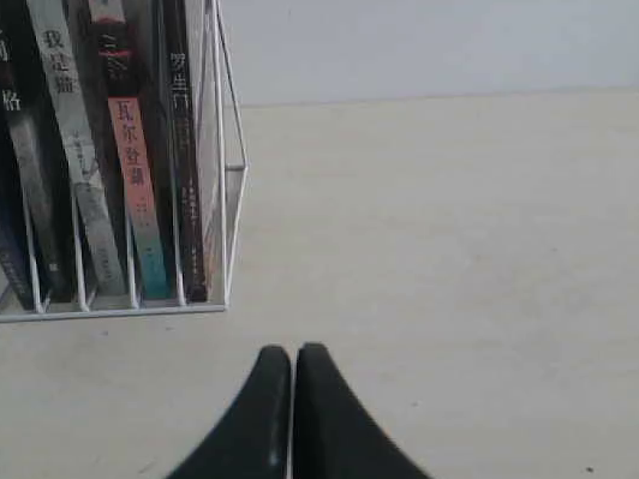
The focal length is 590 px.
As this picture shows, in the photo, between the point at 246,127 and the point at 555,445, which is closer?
the point at 555,445

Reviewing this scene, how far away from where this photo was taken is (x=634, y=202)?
489 mm

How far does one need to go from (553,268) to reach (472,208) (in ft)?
0.285

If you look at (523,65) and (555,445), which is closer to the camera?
(555,445)

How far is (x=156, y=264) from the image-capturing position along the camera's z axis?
37.8 centimetres

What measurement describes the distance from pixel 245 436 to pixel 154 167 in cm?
28.5

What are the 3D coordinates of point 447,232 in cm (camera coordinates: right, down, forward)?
(9.9, -0.6, 46.2)

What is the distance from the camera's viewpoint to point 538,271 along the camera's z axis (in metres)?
0.421

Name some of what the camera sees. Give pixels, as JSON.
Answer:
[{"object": "rack", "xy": [231, 147]}]

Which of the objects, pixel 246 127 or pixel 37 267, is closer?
pixel 37 267

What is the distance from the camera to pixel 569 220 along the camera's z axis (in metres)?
0.471

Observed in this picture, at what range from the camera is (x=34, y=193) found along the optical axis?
0.353m

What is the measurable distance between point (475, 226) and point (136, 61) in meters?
0.283

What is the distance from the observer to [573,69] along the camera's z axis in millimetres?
654

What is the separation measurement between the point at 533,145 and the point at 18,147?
17.52 inches

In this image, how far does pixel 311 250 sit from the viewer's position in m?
0.447

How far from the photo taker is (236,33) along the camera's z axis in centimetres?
61.9

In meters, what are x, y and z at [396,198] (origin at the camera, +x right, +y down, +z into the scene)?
(0.066, -0.035, 0.503)
